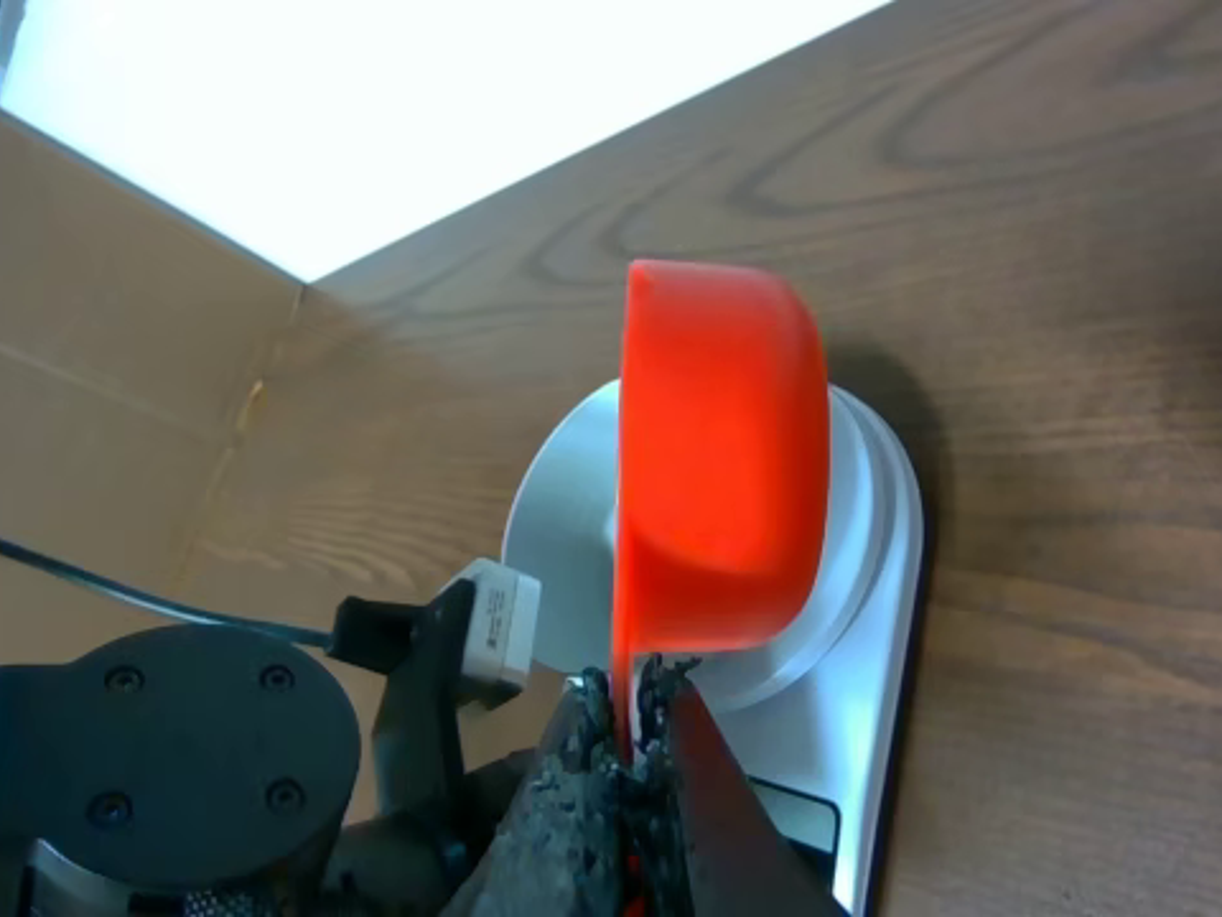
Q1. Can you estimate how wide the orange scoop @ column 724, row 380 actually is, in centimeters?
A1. roughly 2.4 centimeters

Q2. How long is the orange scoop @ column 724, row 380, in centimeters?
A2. I'd put the orange scoop @ column 724, row 380 at 4.7 centimeters.

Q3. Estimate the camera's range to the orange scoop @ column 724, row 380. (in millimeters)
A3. Maybe 94 millimeters.

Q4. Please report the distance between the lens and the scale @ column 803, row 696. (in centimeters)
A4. 28.6 centimeters.

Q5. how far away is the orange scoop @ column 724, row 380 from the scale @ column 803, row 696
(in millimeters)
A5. My estimate is 220 millimeters.

